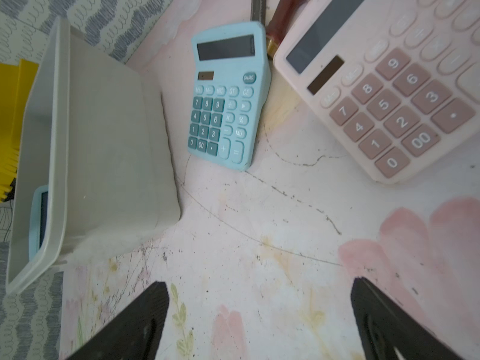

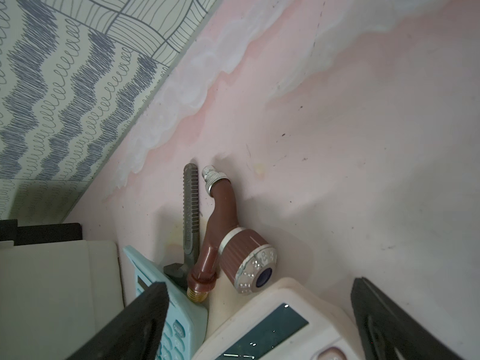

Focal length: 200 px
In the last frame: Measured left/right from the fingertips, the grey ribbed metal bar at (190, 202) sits 7.4 cm left.
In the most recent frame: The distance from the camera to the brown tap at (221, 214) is 16.8 cm.
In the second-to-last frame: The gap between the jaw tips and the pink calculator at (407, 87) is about 16.0 cm.
